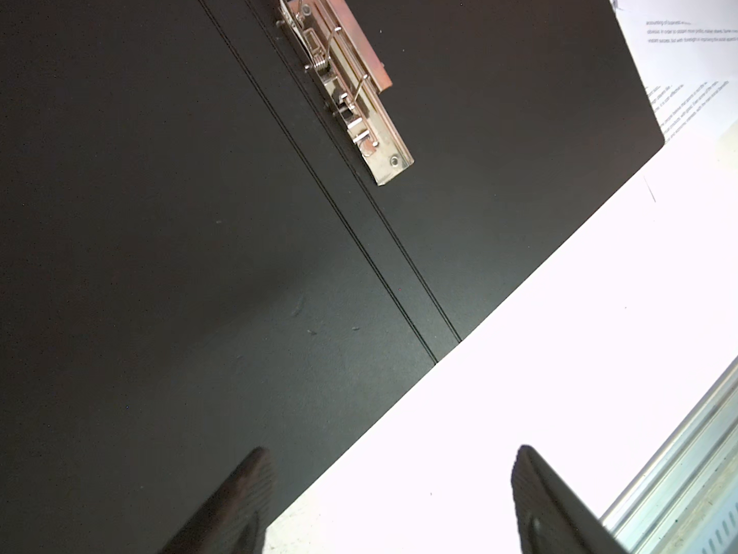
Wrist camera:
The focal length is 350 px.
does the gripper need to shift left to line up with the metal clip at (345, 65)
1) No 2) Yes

2) Yes

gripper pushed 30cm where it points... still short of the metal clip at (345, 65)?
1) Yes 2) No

2) No

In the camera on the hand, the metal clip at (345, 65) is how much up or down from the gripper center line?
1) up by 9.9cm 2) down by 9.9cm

1) up by 9.9cm

